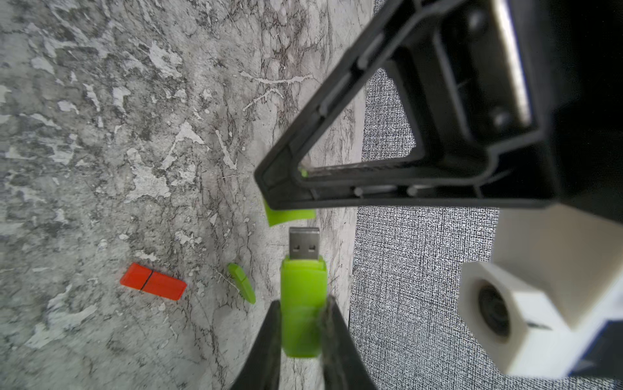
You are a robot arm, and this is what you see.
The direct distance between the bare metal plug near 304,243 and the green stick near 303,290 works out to 0.7 inches.
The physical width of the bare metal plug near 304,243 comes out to 0.5 inches.
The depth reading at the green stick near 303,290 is 3.3 inches.
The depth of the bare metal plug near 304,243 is 3.4 inches.
